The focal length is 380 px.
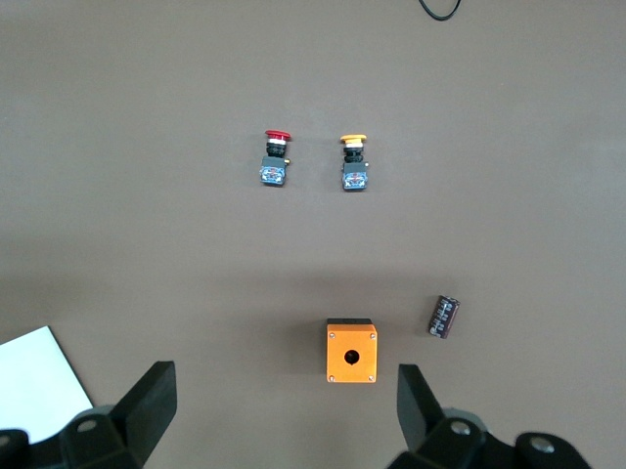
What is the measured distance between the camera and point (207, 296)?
60.6 cm

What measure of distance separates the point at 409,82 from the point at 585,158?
0.30 metres

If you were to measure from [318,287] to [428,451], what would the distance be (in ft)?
1.67

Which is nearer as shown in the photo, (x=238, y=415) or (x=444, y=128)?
(x=444, y=128)

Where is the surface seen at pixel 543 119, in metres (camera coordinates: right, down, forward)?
(0.349, -0.179, 0.575)

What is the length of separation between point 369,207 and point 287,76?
236 millimetres

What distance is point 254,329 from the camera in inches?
24.01

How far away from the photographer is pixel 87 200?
59.4 centimetres

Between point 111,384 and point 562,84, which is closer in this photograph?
point 562,84

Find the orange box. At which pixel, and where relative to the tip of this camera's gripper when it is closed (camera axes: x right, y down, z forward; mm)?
(352, 353), offset (66, 116, 403)

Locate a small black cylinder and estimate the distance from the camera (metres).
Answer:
(445, 317), 0.578 metres

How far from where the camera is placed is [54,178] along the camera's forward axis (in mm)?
592

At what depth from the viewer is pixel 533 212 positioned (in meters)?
0.59

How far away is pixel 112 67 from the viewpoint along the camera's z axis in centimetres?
57.6

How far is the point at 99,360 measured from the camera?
24.32 inches

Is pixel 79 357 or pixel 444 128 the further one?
pixel 79 357

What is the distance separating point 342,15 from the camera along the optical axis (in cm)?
56.5

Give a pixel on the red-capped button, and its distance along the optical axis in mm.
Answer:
(276, 157), 557 mm

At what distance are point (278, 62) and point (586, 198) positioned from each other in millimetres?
522

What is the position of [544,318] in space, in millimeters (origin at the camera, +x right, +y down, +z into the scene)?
(367, 132, 603)
